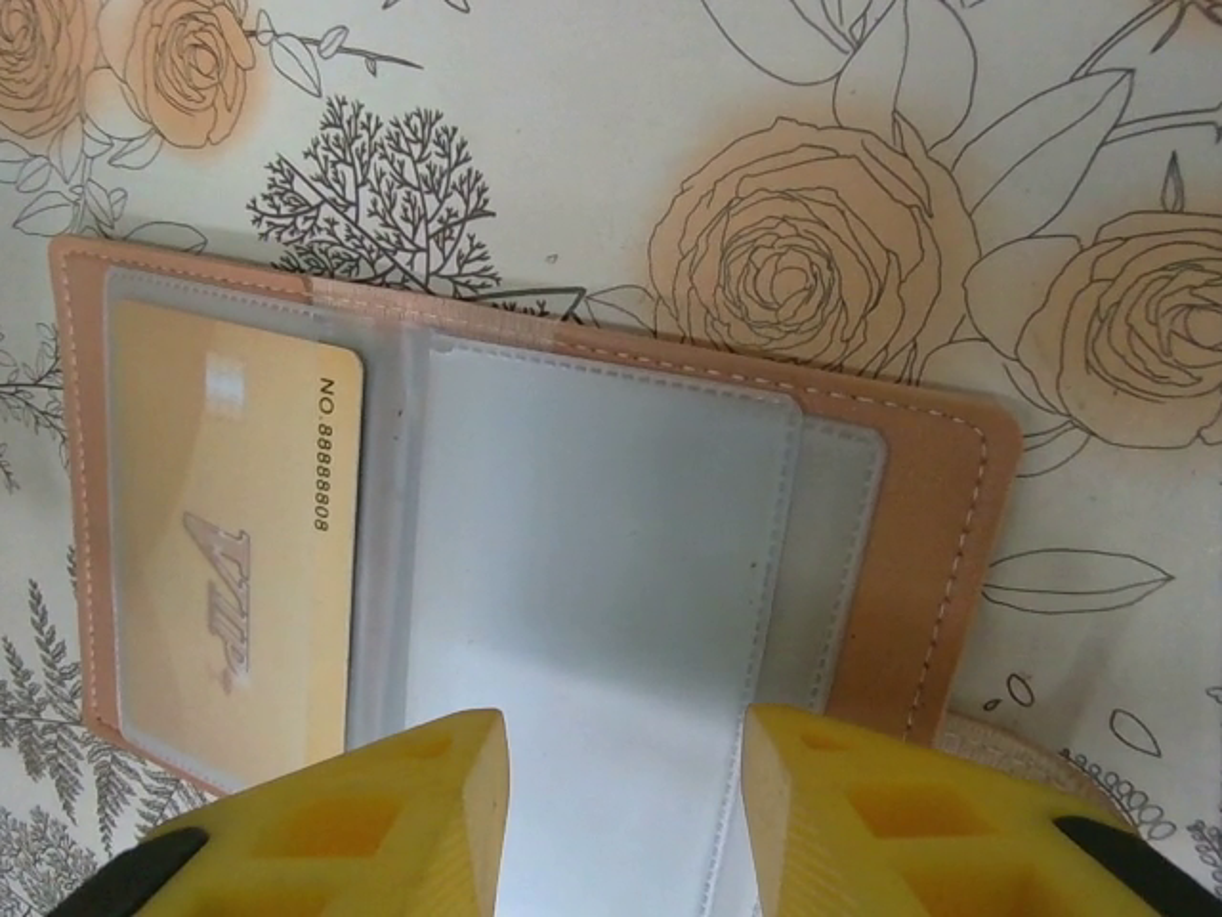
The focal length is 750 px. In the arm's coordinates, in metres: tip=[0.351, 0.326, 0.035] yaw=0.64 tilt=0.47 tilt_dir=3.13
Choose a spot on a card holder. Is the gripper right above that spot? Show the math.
Card holder: pixel (608, 535)
Spot straight below the gripper: (673, 676)
Error right in the picture ~ -0.009 m
Error up in the picture ~ 0.021 m
Picture right, in the arm's axes = (cos(yaw), sin(yaw)) = (cos(0.64), sin(0.64)) = (0.802, 0.597)
Picture up, in the arm's axes = (-sin(yaw), cos(yaw)) = (-0.597, 0.802)
Move = error right * picture right + error up * picture up = -0.009 * (0.802, 0.597) + 0.021 * (-0.597, 0.802) = (-0.020, 0.011) m
Target = tip + move = (0.351, 0.326) + (-0.020, 0.011) = (0.331, 0.337) m
Distance to move = sqrt((-0.020)**2 + 0.011**2) = 0.023 m
Lined up (within 0.02 m)? 0.023 >= 0.02, so no
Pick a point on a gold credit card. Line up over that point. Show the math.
Gold credit card: pixel (235, 419)
Spot straight below the gripper: (673, 676)
Error right in the picture ~ -0.077 m
Error up in the picture ~ 0.037 m
Picture right, in the arm's axes = (cos(yaw), sin(yaw)) = (cos(0.64), sin(0.64)) = (0.802, 0.597)
Picture up, in the arm's axes = (-sin(yaw), cos(yaw)) = (-0.597, 0.802)
Move = error right * picture right + error up * picture up = -0.077 * (0.802, 0.597) + 0.037 * (-0.597, 0.802) = (-0.084, -0.016) m
Target = tip + move = (0.351, 0.326) + (-0.084, -0.016) = (0.267, 0.310) m
Distance to move = sqrt((-0.084)**2 + (-0.016)**2) = 0.086 m
Already lined up (within 0.02 m)? 0.086 >= 0.02, so no
